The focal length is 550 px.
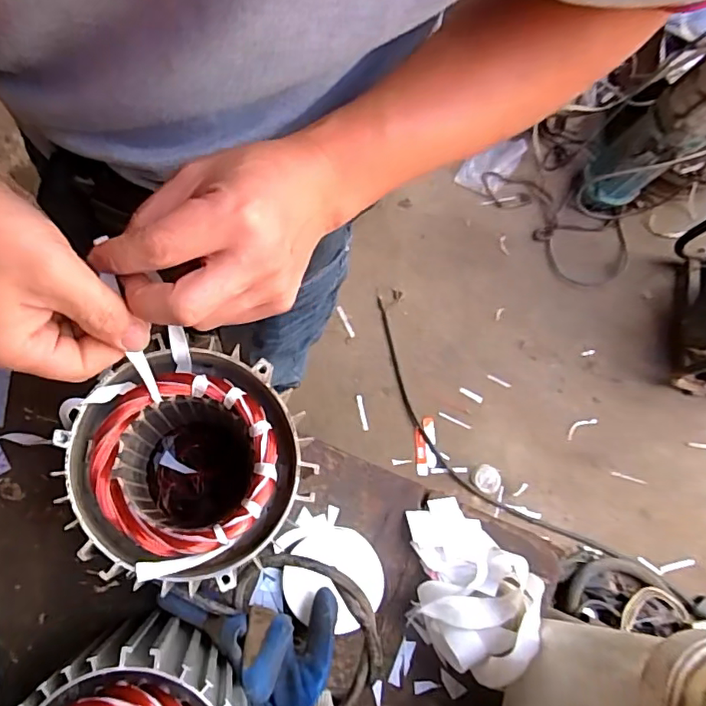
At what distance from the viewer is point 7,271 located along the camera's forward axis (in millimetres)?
226

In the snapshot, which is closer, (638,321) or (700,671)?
(700,671)

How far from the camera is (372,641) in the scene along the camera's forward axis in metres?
0.339

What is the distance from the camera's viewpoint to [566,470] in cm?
138.6

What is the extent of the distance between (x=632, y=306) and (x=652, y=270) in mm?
114

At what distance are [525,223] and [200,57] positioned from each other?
4.499 ft

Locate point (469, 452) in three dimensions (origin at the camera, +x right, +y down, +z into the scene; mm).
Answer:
(267, 245, 1345)

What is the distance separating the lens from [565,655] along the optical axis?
0.367m

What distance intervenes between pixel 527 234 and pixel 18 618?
142.5 centimetres

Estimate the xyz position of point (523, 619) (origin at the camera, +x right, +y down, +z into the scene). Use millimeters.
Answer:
(120, 194, 400)

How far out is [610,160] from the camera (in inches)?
56.75

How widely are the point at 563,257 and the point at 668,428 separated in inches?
19.18

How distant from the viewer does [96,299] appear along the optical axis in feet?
0.817

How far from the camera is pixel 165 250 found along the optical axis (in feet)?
0.810

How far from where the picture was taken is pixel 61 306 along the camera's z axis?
24.3 centimetres

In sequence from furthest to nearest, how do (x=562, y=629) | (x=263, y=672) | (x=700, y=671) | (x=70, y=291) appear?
(x=562, y=629)
(x=263, y=672)
(x=700, y=671)
(x=70, y=291)

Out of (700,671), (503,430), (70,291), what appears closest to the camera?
(70,291)

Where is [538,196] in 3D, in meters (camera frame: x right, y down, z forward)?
(0.452, -0.384, 1.540)

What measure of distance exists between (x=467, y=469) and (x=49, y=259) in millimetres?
1209

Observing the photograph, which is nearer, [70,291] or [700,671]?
[70,291]

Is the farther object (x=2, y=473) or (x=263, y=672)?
(x=2, y=473)

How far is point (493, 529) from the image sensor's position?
1.518ft

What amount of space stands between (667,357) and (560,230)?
0.419 metres
